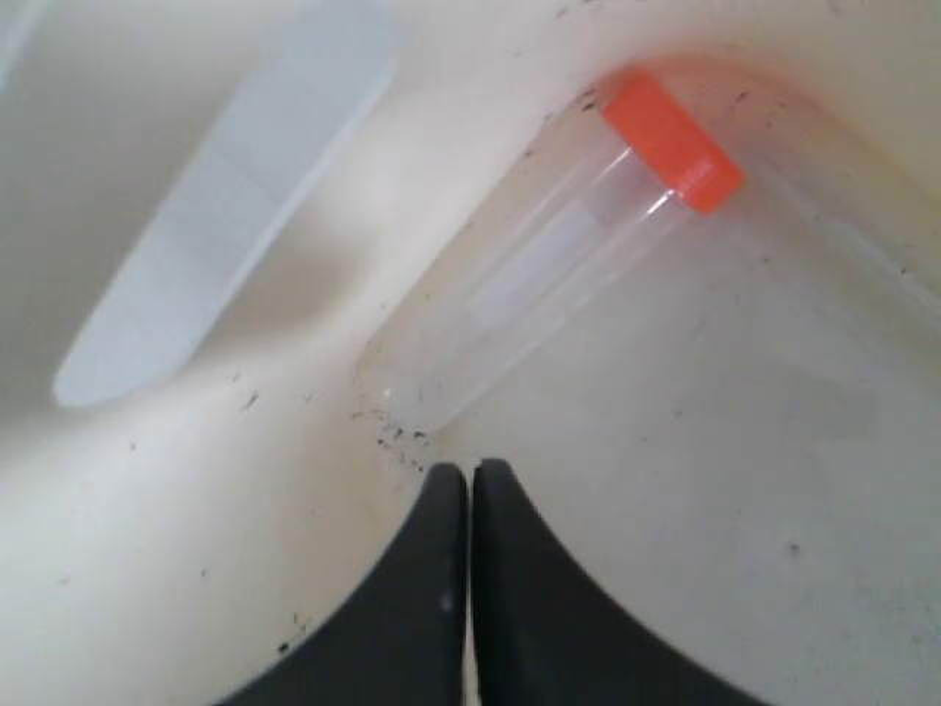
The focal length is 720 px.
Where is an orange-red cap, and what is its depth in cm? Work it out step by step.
Pixel: (665, 136)
Edges: (622, 90), (725, 199)
Span in the image = √((725 - 622)² + (199 - 90)²) = 150 px
Actual span ≈ 3.6 cm
Depth = focal length × actual span / span in the image = 720 × 3.6 / 150 = 17.3 cm
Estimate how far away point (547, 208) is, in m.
0.186
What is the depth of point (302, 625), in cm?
18.0
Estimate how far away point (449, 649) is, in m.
0.068
